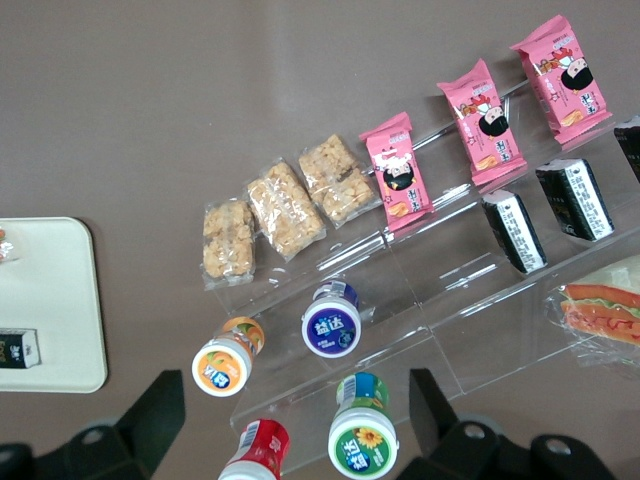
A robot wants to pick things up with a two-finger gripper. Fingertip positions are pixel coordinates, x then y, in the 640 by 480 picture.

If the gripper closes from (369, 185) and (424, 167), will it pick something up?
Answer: Yes

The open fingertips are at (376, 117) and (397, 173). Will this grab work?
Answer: No

